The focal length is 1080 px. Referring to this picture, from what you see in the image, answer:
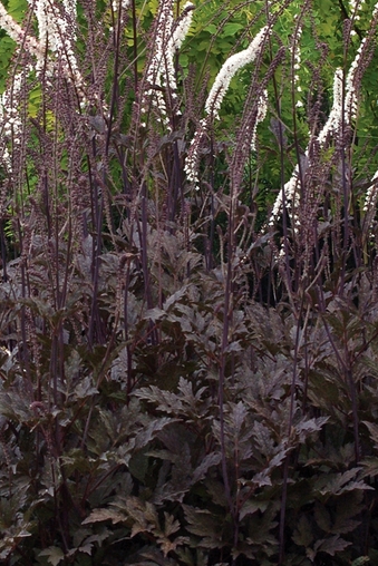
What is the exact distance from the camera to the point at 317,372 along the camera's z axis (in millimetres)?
3035

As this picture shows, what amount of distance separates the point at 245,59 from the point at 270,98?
125 centimetres

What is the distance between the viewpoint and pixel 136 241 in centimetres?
321

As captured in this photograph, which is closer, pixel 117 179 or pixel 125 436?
pixel 125 436

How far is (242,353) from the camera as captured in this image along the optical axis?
3.22 metres

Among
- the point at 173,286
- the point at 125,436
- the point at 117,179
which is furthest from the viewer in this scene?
the point at 117,179

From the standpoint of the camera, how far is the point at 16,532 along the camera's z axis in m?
2.52

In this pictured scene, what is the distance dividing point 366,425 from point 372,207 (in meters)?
0.86

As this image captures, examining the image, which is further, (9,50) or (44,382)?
(9,50)

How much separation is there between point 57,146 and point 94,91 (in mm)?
238

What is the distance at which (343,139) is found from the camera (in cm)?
289

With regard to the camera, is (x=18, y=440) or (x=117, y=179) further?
(x=117, y=179)

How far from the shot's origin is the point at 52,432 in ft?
8.63

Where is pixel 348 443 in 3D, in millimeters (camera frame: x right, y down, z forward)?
(422, 428, 2898)

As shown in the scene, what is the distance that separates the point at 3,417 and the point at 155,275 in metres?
0.64

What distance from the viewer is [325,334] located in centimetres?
319

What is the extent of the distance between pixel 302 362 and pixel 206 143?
0.91 meters

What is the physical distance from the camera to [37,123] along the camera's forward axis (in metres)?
3.20

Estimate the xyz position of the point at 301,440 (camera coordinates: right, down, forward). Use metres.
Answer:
(0.28, 0.39, 2.68)

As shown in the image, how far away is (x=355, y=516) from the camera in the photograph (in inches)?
113

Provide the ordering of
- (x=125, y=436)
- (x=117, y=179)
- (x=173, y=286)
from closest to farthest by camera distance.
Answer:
1. (x=125, y=436)
2. (x=173, y=286)
3. (x=117, y=179)

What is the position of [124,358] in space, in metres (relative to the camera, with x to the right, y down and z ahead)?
(-0.18, 0.21, 3.04)

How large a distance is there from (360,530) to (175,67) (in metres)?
1.56
